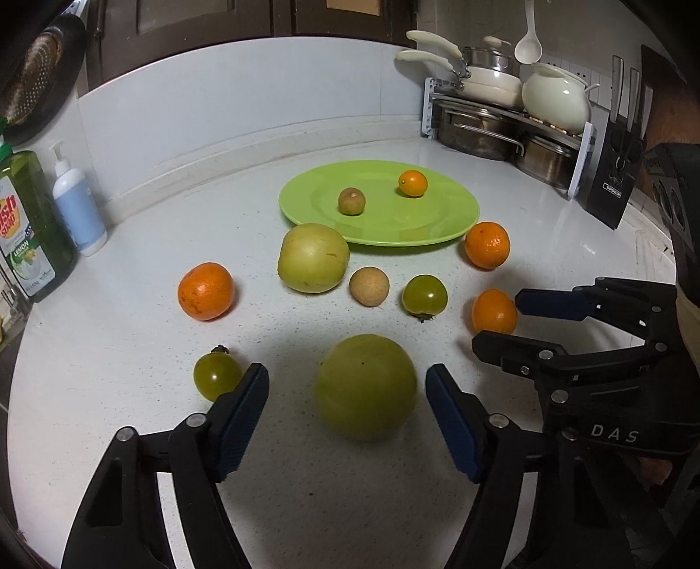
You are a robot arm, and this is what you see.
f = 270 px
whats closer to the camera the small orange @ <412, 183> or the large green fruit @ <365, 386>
The large green fruit.
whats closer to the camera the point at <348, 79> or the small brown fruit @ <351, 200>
The small brown fruit @ <351, 200>.
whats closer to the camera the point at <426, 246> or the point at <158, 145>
The point at <426, 246>.
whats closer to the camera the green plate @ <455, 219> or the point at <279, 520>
The point at <279, 520>.
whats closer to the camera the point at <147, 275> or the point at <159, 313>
The point at <159, 313>.
